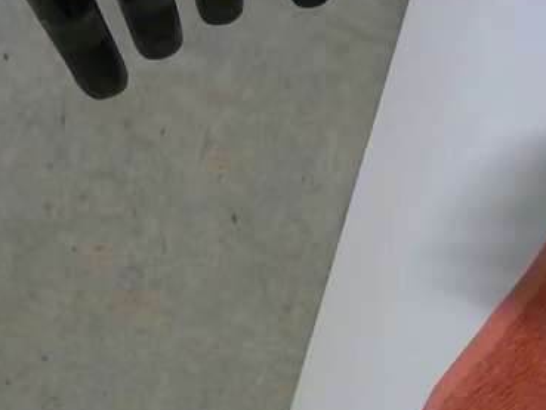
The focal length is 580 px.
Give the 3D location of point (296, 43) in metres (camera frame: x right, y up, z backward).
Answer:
(0.023, 0.148, -0.538)

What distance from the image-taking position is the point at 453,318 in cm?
27.6

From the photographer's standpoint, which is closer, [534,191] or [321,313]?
[534,191]

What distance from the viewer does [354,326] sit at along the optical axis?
0.424m

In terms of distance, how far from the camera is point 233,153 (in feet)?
1.734

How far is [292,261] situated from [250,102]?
149mm

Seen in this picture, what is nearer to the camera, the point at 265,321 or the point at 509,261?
the point at 509,261

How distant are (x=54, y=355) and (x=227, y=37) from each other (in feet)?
1.028

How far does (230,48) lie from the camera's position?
529 millimetres

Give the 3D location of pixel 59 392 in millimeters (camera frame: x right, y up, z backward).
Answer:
(-180, -160, -506)

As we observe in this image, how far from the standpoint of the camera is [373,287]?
1.324 ft

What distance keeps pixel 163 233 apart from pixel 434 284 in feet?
0.917

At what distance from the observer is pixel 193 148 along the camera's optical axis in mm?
523

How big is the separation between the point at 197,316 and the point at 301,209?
0.134 metres

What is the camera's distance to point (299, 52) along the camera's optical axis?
53.8 cm

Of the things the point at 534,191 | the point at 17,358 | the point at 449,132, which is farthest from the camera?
the point at 17,358

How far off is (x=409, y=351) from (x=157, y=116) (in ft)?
1.022

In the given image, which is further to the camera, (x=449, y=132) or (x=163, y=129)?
(x=163, y=129)

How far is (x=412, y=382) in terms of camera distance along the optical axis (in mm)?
299

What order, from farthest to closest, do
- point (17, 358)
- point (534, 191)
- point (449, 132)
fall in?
point (17, 358)
point (449, 132)
point (534, 191)

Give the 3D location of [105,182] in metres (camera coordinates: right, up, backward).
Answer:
(-0.142, 0.019, -0.512)

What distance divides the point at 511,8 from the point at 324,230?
27.5cm

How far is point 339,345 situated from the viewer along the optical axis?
1.451ft
